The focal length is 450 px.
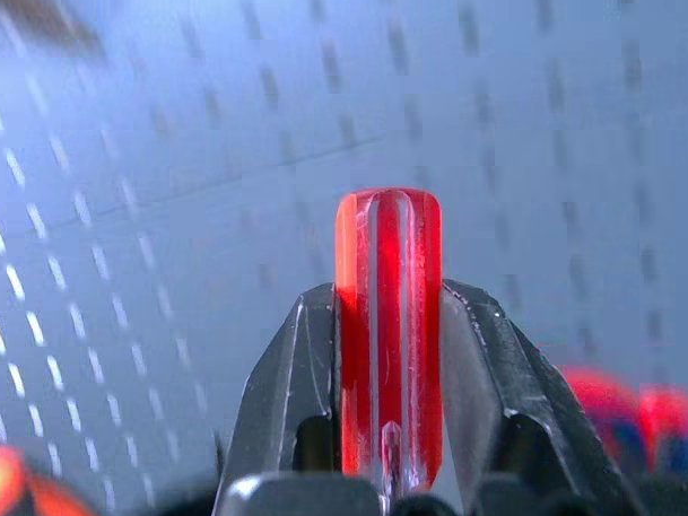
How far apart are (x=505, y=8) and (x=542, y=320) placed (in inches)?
4.32

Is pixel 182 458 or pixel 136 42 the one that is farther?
pixel 182 458

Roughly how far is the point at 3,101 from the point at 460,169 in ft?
0.592

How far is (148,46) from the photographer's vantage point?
0.161 m

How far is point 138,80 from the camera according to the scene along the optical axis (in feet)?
0.540

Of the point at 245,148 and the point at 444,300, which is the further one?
the point at 245,148

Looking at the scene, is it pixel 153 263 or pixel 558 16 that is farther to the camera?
pixel 153 263

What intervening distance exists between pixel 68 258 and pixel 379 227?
155mm

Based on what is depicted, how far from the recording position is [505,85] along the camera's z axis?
146 millimetres

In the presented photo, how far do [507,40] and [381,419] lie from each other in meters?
0.125

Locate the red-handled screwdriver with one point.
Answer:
(386,268)

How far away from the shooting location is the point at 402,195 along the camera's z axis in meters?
0.098

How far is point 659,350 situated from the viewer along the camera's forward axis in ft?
0.525

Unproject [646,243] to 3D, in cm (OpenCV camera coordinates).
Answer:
(10.7, -0.5, 15.2)

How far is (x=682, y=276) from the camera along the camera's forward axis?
5.99 inches

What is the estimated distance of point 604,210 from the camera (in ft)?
0.496

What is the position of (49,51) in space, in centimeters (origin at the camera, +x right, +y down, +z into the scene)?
(-11.2, -7.9, 16.7)

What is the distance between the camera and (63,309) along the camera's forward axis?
0.195 metres
